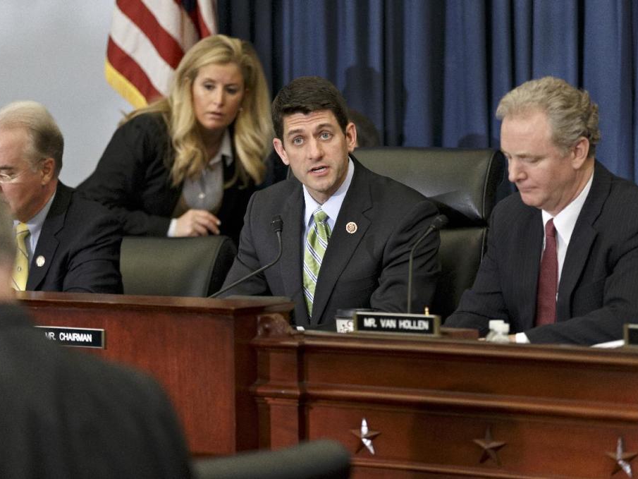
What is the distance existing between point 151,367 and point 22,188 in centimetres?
233

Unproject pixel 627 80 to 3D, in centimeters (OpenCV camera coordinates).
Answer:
(113, -58, 788)

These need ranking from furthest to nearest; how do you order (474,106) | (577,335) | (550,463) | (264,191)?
(474,106)
(264,191)
(577,335)
(550,463)

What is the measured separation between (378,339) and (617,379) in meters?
0.55

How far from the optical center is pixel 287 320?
448cm

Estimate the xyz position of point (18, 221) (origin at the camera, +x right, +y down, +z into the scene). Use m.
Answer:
(-0.94, -0.05, 6.67)

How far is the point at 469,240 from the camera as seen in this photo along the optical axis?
22.6 feet

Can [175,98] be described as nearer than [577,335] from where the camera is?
No

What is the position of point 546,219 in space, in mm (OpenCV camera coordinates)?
(627, -56, 5896)

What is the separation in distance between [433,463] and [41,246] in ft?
8.90

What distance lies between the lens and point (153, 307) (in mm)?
4312

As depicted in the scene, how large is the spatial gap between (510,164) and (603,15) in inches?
88.7

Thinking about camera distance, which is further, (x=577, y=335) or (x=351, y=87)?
(x=351, y=87)

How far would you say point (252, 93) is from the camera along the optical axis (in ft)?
29.3

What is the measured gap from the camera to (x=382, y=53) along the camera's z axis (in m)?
8.78

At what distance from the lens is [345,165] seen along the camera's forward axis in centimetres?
652

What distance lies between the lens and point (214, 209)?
8.85 meters

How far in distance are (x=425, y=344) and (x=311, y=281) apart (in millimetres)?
2295

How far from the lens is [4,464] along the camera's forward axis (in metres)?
2.22

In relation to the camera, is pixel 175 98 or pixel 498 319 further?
pixel 175 98

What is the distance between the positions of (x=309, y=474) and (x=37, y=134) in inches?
166

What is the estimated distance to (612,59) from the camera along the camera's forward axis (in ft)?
26.2

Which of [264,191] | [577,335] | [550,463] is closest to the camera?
[550,463]
